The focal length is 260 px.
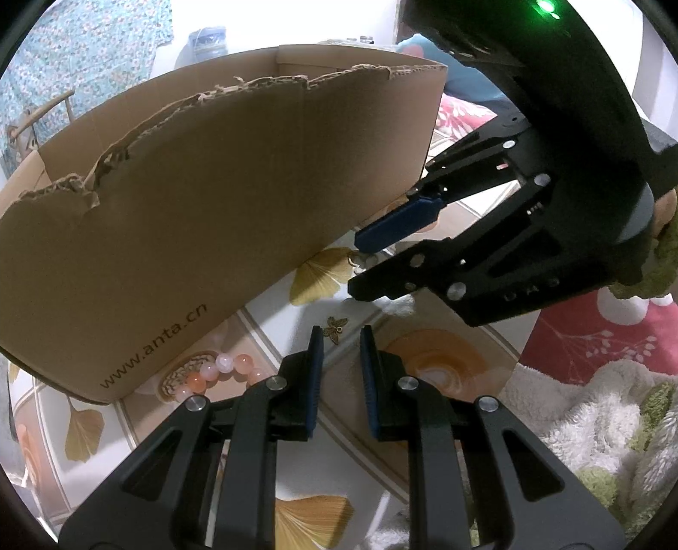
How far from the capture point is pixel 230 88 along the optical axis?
63mm

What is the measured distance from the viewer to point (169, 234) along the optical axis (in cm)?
8.0

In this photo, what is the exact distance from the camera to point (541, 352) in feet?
1.046

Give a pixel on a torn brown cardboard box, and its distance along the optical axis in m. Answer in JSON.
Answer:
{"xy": [203, 203], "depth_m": 0.084}

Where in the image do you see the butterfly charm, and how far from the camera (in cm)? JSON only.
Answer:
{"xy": [335, 328], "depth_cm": 13.7}

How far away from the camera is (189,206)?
0.080 metres

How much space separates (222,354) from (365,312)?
0.261ft

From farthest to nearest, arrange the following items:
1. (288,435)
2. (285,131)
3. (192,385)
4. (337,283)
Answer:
(337,283)
(192,385)
(285,131)
(288,435)

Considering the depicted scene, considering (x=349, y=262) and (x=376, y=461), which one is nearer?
(x=376, y=461)

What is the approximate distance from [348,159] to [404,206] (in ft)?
0.129

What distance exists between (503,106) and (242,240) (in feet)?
1.723

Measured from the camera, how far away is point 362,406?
111 mm

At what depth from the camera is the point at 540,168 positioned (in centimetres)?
7.1

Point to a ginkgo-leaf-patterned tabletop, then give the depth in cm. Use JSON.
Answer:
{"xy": [323, 430], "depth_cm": 10.3}

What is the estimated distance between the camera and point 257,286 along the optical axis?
142 mm

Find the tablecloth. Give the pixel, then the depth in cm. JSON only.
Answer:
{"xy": [276, 340], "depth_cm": 13.1}

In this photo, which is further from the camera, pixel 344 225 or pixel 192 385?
pixel 344 225

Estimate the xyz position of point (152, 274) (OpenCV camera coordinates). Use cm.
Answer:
(-7.1, 0.0, 8.2)

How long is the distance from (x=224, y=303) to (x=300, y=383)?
6.9 centimetres

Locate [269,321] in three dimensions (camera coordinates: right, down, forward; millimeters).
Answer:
(-37, 25, 137)

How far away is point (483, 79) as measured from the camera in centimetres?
34.0
